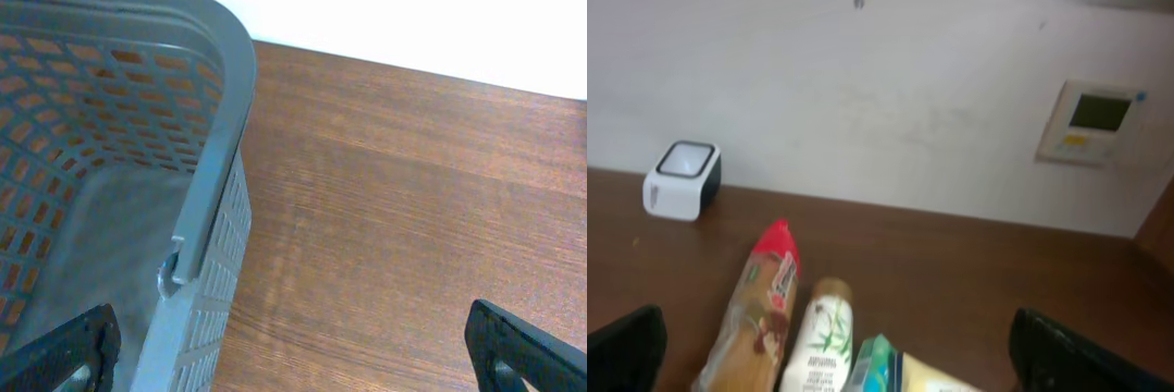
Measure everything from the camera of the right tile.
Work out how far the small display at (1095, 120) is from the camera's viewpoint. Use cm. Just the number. 57.8
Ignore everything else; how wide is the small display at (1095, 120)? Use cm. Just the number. 5.2
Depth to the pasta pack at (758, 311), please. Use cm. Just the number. 32.1
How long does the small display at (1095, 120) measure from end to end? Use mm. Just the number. 82
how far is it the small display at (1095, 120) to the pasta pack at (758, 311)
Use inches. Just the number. 23.9
